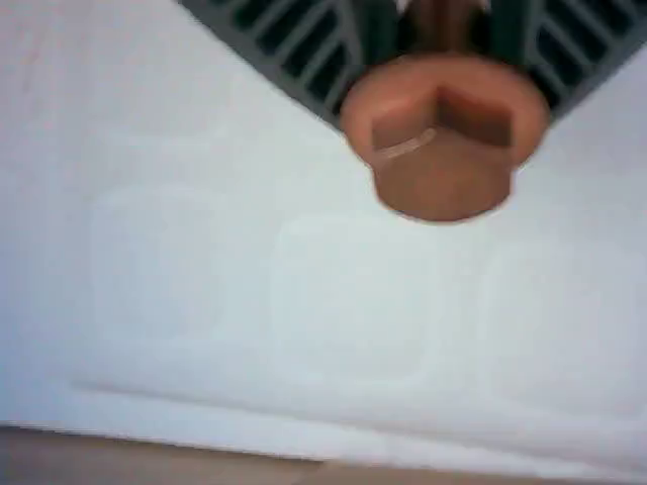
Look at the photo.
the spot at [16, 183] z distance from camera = 24.2 centimeters
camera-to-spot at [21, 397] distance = 24.0 centimeters
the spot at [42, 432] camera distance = 24.1 centimeters
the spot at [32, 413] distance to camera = 24.1 centimeters
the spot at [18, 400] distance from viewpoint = 23.9 centimeters
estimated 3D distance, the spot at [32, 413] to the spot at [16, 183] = 12.1 centimeters
